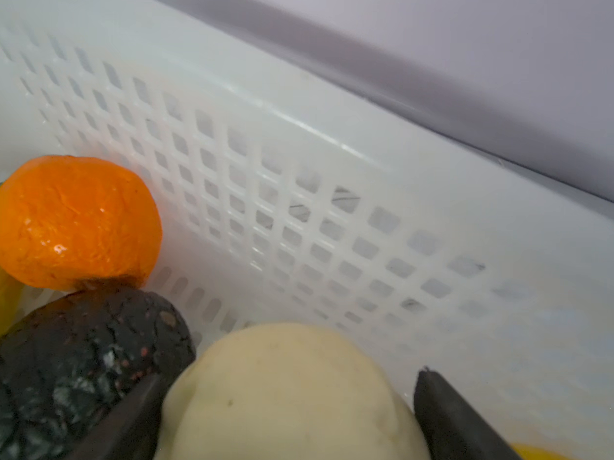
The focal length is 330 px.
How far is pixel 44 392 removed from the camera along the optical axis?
8.9cm

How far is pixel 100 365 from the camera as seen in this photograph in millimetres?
93

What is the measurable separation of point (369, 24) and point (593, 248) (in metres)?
0.139

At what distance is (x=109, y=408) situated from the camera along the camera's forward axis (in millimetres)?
92

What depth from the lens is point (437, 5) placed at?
0.462 feet

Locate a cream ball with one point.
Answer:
(281, 421)

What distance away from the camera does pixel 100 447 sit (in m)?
0.068

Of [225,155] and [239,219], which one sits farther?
[239,219]

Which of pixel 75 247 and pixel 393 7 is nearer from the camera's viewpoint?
pixel 75 247

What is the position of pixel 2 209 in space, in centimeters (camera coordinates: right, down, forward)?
(-10.3, -0.6, 10.5)

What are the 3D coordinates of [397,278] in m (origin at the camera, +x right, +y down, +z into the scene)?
(0.026, 0.013, 0.099)

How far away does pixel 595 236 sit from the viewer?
6.9 cm

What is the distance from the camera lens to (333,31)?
173 mm

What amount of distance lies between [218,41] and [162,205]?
7.4 cm

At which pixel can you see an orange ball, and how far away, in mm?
(74,220), 107 mm

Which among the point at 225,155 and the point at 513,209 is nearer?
the point at 513,209

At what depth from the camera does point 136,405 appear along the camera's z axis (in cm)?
8.1

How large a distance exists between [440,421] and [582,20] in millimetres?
145

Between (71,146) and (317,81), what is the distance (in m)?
0.122
